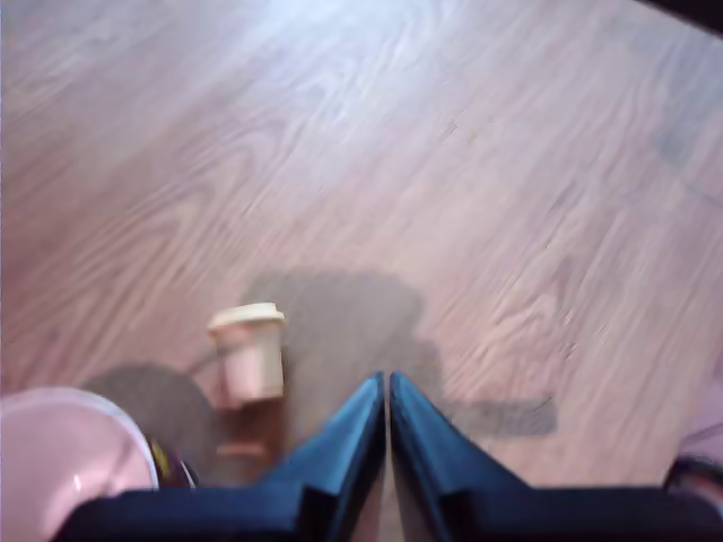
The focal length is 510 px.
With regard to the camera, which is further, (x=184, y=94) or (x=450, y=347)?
(x=184, y=94)

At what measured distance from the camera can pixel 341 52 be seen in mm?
365

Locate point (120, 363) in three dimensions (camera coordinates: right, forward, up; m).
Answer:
(-0.122, 0.262, -0.046)

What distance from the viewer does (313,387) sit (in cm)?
26.0

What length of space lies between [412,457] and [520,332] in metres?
0.20

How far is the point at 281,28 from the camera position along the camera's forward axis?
374mm

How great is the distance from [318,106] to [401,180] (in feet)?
0.26

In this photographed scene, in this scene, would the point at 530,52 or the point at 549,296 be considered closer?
the point at 549,296

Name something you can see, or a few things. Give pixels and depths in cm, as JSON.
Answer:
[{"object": "wood-grain table", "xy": [475, 171], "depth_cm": 32.3}, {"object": "cream-white coffee capsule", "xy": [251, 349], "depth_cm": 26.2}]

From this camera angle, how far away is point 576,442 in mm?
252

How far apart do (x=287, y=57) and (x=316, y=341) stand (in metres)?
0.21

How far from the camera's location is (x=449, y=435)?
0.10 meters

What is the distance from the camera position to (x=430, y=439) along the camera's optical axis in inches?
3.70

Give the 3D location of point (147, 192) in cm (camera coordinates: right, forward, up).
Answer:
(-12.7, 30.7, 4.8)

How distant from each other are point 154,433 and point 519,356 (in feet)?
0.61

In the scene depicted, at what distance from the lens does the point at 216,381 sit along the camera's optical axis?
260 mm

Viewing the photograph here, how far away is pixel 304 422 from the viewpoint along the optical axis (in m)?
0.25

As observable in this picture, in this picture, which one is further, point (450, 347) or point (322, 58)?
point (322, 58)
